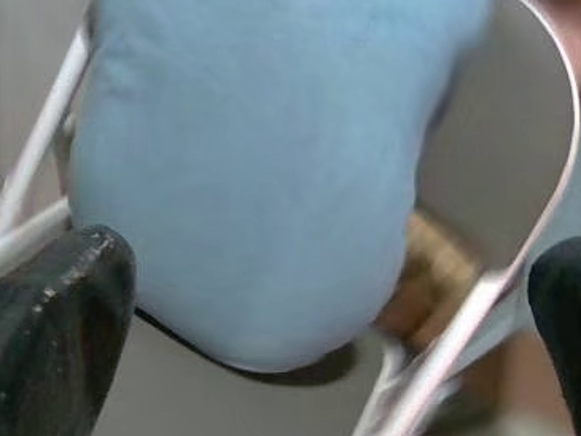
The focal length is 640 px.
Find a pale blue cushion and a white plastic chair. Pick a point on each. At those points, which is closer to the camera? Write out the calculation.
Pale blue cushion: pixel (274, 81), depth: about 44.6 cm
White plastic chair: pixel (467, 210), depth: about 49.4 cm
Compare the depths: 44.6 < 49.4
Answer: pale blue cushion
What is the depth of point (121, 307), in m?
0.097
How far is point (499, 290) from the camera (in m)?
0.508
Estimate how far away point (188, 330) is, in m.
0.526
